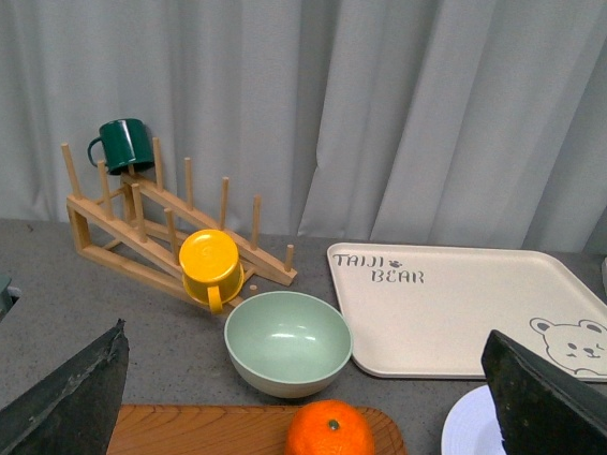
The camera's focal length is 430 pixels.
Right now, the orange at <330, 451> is 10.2 in from the gripper tips.
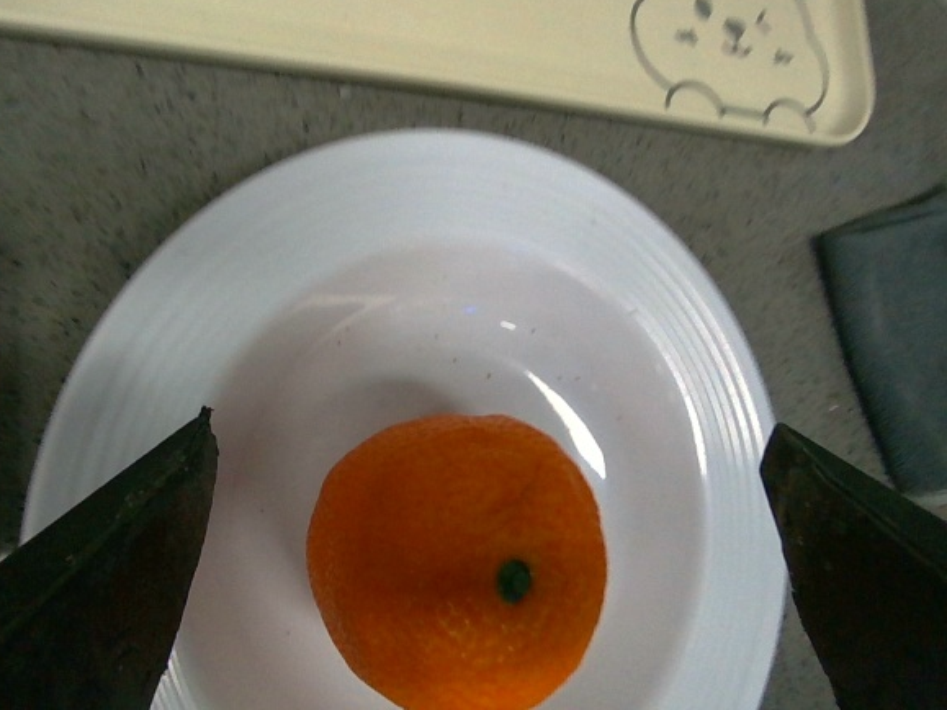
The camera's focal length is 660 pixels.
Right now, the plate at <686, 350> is 5.0 in from the gripper tips.
